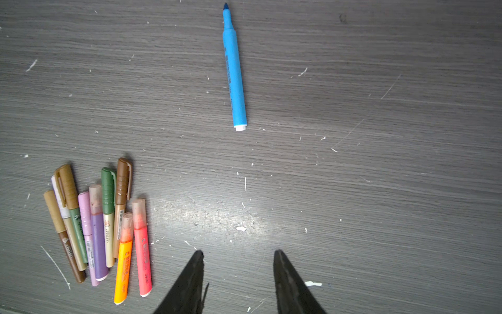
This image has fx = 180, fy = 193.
How far sideways must you move the gripper to be aligned with the green-capped pen at pixel 108,175? A rough figure will do.

Left by 181 millimeters.

Gripper-to-blue pen at pixel 229,32 alignment offset, please. A rough figure will do.

Left by 17 millimeters, up by 116 millimeters.

Depth to the blue pen at pixel 229,32, please. A rough figure will do.

187 millimeters.

Could you work out how far sideways the hand has to go to line up with the orange pen at pixel 127,228? A rough figure will do.

Left by 159 millimeters.

